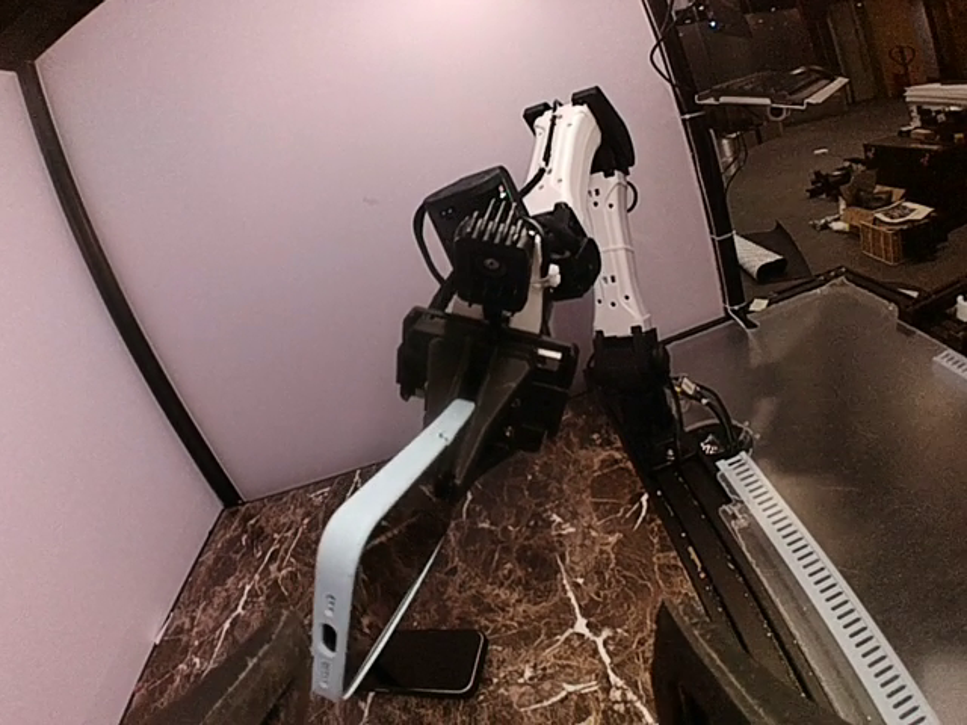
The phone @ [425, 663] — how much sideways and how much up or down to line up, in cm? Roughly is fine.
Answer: left by 5 and down by 36
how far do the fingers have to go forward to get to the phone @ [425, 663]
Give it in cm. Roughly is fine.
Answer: 22
